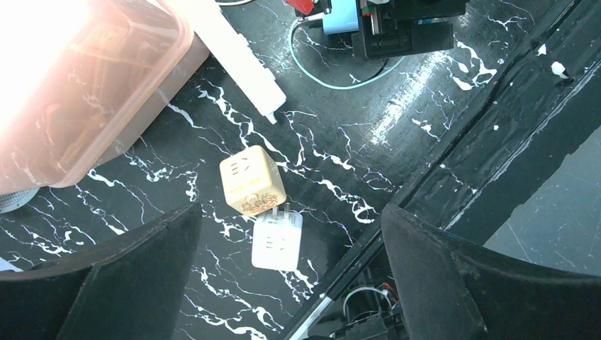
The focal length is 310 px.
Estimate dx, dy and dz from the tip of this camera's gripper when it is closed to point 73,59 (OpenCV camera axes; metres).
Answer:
(-0.137, -0.089, 0.041)

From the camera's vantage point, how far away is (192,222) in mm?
140

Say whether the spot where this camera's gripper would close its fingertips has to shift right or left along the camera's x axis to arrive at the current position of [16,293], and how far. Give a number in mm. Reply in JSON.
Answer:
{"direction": "left", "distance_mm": 45}

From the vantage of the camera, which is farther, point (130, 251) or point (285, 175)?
point (285, 175)

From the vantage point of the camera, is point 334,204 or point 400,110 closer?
point 400,110

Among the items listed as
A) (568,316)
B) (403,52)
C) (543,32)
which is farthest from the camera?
(543,32)

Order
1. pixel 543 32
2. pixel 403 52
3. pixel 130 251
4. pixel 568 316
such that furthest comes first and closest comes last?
pixel 543 32 → pixel 403 52 → pixel 130 251 → pixel 568 316

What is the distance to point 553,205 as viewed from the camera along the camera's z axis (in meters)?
0.39

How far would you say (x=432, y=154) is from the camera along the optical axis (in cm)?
38.5

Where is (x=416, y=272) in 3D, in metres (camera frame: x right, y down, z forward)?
(0.043, 0.035, 0.107)

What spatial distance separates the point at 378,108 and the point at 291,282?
0.878 ft

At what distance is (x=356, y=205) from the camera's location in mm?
407

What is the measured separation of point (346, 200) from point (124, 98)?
27.8cm

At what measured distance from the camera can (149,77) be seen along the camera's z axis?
10.50 inches

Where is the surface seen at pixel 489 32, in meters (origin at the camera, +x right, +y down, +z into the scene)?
(0.223, -0.162, 0.348)

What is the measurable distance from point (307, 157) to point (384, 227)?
0.26m

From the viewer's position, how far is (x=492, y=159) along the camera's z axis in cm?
38.2

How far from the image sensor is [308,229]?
41.9cm

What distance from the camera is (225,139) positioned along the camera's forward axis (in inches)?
15.58

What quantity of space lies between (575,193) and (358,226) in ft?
0.91

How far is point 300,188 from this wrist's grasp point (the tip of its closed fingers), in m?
0.26

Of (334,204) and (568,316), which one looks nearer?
(568,316)

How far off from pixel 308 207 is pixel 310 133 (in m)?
0.10

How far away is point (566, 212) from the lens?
391 millimetres

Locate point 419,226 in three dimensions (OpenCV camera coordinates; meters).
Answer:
(0.045, 0.019, 0.110)

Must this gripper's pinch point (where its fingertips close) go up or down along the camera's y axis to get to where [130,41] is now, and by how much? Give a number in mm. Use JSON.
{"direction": "up", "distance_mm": 111}

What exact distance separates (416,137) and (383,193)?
8.2cm
